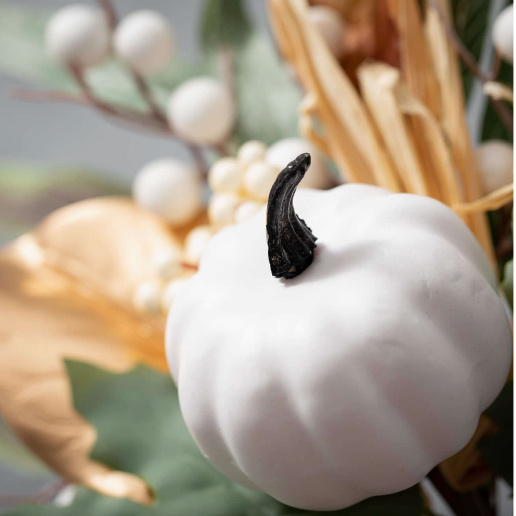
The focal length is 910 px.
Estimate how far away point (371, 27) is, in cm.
25.8
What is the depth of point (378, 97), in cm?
22.6
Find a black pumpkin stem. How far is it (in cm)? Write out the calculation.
Location: (288, 224)
Edges: (288, 278), (290, 162)
Apparent size = sqrt((290 - 288)^2 + (278 - 162)^2) = 116 px
Physical size: about 2.4 cm
Depth = focal length * physical size / apparent size = 910 * 2.4 / 116 = 18.8 cm
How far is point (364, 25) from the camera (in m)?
0.260
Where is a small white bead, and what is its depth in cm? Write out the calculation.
Location: (169, 190)
Edges: (137, 173), (200, 208)
Apparent size = sqrt((200 - 137)^2 + (208 - 173)^2) = 72 px
Physical size: about 2.1 cm
Depth = focal length * physical size / apparent size = 910 * 2.1 / 72 = 26.5 cm
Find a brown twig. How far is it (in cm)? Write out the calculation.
Location: (91, 102)
Edges: (10, 90), (169, 130)
Apparent size = sqrt((169 - 10)^2 + (130 - 90)^2) = 164 px
Physical size: about 5.0 cm
Depth = focal length * physical size / apparent size = 910 * 5.0 / 164 = 27.7 cm
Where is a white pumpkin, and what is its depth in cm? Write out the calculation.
Location: (341, 348)
Edges: (186, 423), (490, 273)
Apparent size = sqrt((490 - 186)^2 + (423 - 273)^2) = 339 px
Physical size: about 6.7 cm
Depth = focal length * physical size / apparent size = 910 * 6.7 / 339 = 18.0 cm
